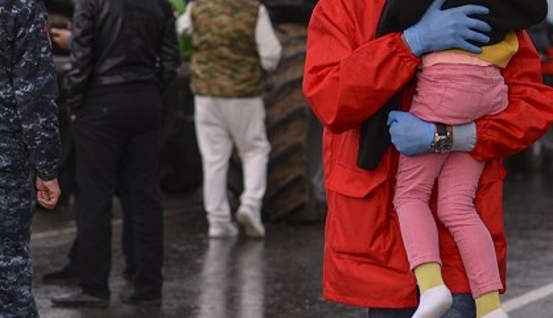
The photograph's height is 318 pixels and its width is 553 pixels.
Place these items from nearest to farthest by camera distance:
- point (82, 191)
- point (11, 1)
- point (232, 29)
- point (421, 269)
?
point (421, 269) < point (11, 1) < point (82, 191) < point (232, 29)

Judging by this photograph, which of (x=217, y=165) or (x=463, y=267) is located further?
(x=217, y=165)

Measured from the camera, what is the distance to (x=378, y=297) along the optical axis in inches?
190

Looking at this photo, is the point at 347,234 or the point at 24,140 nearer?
the point at 347,234

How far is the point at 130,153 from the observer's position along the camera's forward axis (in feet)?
32.0

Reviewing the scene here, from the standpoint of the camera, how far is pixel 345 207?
486cm

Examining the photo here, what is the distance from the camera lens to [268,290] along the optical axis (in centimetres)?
1012

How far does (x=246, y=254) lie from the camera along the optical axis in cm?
1160

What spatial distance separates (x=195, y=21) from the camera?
472 inches

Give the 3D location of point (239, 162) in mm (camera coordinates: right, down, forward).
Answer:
(-273, 29, 13169)

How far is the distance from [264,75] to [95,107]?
9.55 feet

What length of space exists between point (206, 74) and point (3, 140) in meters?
5.38

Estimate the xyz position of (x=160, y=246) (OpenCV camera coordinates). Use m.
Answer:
(-0.63, 0.48, 9.77)

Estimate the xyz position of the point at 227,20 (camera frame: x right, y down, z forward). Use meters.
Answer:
(-0.33, -0.93, 11.87)

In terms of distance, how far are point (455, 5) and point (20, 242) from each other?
8.97 feet

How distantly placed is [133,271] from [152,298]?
81 cm

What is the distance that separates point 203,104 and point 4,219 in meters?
5.49

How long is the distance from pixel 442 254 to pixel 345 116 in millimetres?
476

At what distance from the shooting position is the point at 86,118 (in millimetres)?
9565

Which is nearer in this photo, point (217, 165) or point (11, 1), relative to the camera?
point (11, 1)

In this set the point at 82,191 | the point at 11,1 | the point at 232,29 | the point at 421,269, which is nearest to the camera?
the point at 421,269

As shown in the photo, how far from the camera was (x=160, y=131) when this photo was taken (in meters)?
9.86

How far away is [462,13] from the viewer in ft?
15.5
